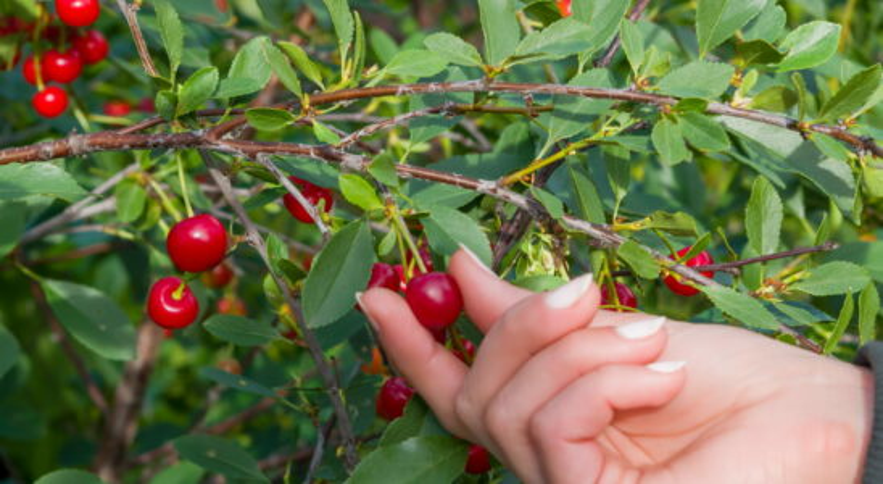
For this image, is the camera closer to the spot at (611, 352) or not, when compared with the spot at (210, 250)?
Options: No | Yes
Yes

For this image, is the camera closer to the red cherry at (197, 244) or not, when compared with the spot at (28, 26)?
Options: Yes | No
Yes

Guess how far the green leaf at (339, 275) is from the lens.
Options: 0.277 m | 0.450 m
0.450 m

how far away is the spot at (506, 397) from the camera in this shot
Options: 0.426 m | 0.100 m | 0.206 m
0.426 m

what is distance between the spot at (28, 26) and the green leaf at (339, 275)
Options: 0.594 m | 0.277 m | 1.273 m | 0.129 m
0.277 m

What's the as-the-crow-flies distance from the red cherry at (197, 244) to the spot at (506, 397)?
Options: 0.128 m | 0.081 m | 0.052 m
0.128 m

